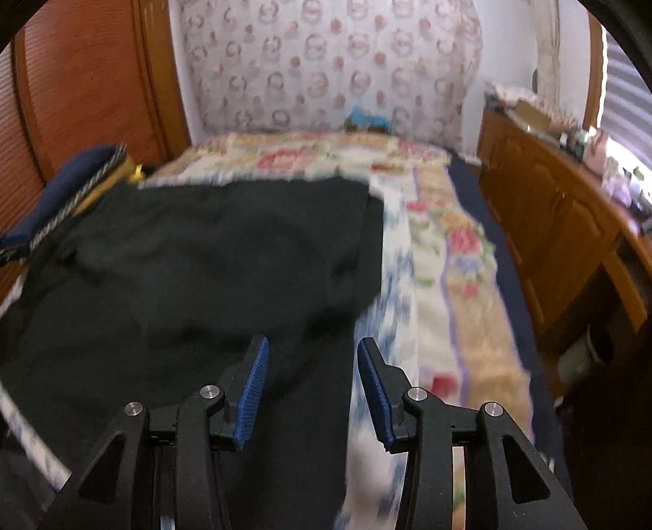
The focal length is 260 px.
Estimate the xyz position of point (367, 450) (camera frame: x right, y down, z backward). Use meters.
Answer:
(0.027, 0.113, -0.132)

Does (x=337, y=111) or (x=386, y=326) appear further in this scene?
(x=337, y=111)

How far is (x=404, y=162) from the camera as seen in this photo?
1.079 m

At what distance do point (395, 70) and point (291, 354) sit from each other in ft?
6.674

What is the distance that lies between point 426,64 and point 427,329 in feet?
6.121

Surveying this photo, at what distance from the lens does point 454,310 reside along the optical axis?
1.707 feet

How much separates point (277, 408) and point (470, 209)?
915mm

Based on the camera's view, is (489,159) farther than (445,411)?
Yes

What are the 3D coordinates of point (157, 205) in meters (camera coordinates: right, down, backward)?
(-0.230, -0.085, -0.303)

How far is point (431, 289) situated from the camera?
0.562 m

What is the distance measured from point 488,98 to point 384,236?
6.677ft

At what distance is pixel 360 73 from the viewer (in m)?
1.549

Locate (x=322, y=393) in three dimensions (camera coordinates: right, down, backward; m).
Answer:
(-0.002, 0.080, -0.152)

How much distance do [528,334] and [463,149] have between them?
179.2 centimetres

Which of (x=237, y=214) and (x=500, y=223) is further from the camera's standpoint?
(x=500, y=223)

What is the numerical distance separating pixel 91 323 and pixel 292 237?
8.85 inches

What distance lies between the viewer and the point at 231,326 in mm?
180

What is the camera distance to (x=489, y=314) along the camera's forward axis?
509mm

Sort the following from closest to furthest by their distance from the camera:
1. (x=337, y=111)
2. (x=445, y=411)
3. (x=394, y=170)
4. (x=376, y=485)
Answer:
(x=445, y=411), (x=376, y=485), (x=394, y=170), (x=337, y=111)

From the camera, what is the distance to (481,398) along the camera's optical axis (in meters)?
0.367

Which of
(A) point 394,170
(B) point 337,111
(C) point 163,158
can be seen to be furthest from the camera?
(B) point 337,111

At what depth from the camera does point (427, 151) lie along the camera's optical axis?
3.961 feet

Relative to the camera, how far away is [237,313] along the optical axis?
0.188 metres
